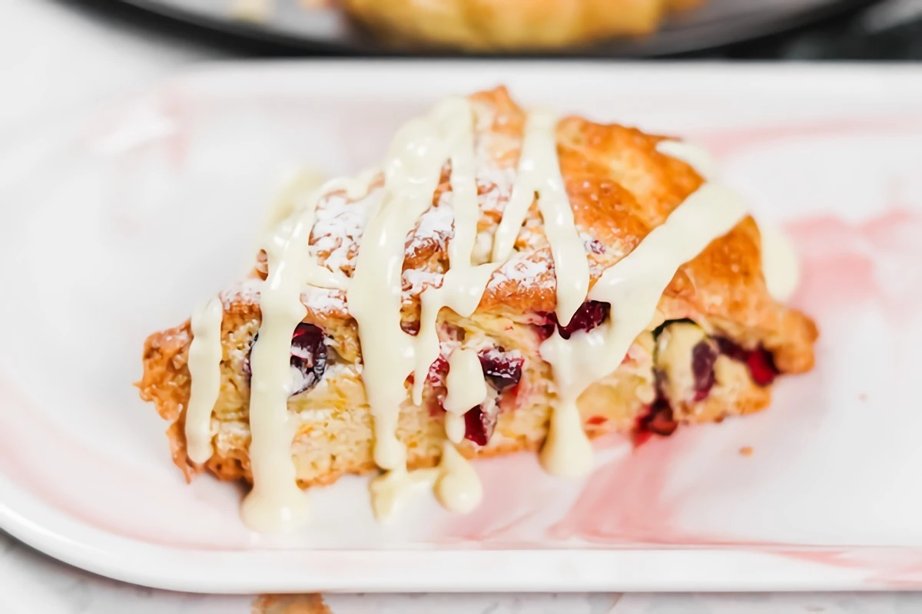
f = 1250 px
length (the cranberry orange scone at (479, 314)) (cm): 11
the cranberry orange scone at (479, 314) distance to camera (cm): 22
